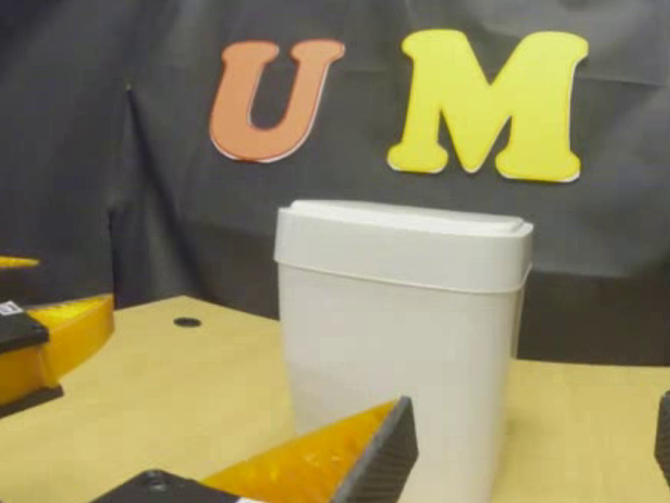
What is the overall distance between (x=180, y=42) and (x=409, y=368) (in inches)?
44.27

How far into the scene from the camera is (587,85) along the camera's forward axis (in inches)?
28.51

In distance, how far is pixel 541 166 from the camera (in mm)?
774

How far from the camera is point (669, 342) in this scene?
0.694 meters

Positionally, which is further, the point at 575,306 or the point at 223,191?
the point at 223,191

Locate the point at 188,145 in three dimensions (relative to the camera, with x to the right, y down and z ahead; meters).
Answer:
(-0.364, -0.257, 1.112)

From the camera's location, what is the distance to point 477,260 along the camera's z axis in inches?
12.82

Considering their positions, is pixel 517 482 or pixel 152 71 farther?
pixel 152 71

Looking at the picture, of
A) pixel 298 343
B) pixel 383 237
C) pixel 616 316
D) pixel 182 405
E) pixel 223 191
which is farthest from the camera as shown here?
pixel 223 191

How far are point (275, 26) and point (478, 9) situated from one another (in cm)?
47.2

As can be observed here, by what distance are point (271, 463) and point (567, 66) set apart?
86.3cm

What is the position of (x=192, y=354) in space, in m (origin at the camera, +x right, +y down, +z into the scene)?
(-0.250, 0.190, 0.785)

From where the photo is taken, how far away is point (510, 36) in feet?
2.587

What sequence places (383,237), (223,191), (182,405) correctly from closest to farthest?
(383,237) < (182,405) < (223,191)

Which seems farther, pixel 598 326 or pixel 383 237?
pixel 598 326

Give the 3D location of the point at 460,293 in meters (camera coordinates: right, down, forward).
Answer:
(0.085, 0.033, 0.333)

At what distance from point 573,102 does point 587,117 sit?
0.135 ft

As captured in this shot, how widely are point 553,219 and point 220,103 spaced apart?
782 mm

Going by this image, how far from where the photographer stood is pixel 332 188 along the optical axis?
95.4cm

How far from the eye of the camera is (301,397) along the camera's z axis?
0.418 m

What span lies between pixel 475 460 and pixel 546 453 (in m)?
0.182

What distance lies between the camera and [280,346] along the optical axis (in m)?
0.858

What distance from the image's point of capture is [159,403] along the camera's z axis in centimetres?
60.0
